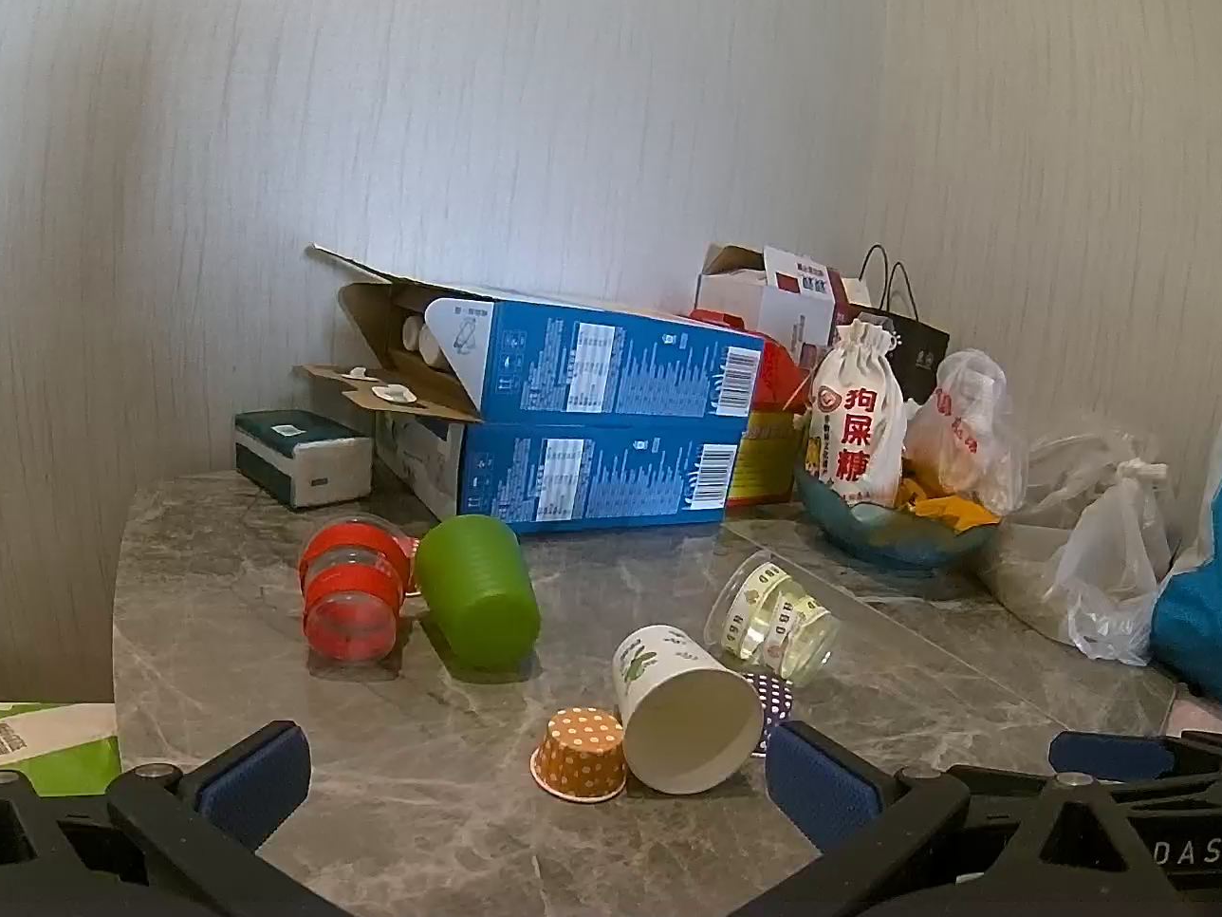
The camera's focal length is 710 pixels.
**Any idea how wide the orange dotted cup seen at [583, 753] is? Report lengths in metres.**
0.045 metres

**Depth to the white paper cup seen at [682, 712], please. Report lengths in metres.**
0.327 metres

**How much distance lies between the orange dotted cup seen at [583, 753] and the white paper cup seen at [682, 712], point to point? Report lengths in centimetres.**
5.1 centimetres

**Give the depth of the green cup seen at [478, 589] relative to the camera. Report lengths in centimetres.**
40.8 centimetres

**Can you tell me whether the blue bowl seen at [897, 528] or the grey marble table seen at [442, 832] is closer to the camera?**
the grey marble table

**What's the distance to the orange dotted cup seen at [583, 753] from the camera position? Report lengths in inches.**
12.8 inches

